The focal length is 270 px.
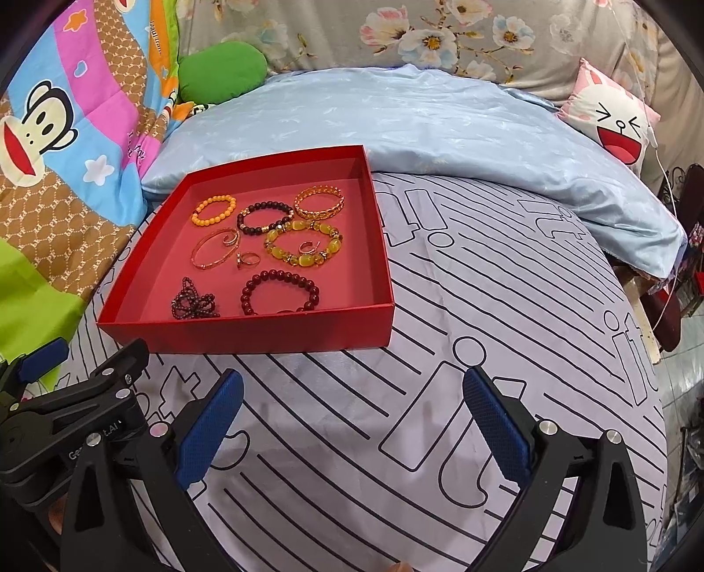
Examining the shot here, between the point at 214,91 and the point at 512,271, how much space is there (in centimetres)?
96.6

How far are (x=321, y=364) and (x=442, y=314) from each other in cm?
9.8

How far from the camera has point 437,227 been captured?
26.3 cm

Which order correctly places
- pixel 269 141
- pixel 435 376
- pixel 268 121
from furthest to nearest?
pixel 268 121
pixel 269 141
pixel 435 376

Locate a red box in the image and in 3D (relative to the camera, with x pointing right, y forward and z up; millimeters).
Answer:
(247, 337), at (-68, 165, -26)

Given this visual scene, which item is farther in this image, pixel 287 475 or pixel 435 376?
pixel 435 376

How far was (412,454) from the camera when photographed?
0.143 meters

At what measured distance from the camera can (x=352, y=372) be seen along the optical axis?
0.582ft

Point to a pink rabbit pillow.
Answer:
[616, 119]

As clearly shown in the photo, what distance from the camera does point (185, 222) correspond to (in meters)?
0.298

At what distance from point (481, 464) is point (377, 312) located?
118 millimetres

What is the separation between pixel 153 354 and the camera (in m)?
0.189

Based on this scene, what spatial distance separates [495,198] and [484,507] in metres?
0.327

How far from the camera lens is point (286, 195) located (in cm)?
31.2

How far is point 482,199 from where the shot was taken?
295mm

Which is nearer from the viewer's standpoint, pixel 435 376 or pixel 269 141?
pixel 435 376

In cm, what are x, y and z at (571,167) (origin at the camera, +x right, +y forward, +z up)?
(38.0, 32.2, 22.4)

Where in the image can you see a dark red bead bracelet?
(280, 293)

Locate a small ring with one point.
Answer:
(244, 260)

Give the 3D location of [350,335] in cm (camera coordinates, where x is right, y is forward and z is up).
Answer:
(-0.2, 17.1, -2.5)

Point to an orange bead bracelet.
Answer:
[214,210]

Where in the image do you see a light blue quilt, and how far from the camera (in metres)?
(440, 123), 0.386 metres

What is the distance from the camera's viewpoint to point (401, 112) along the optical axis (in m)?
0.420
